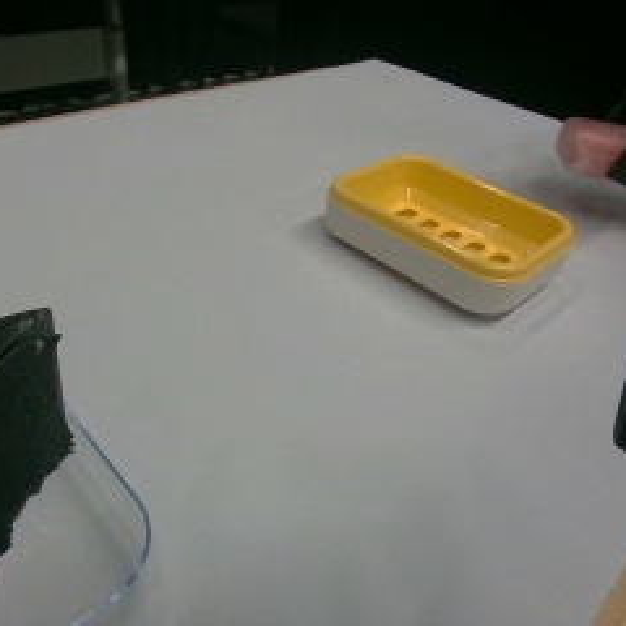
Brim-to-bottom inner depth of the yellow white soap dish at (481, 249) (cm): 2.5
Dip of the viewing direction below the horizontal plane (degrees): 38
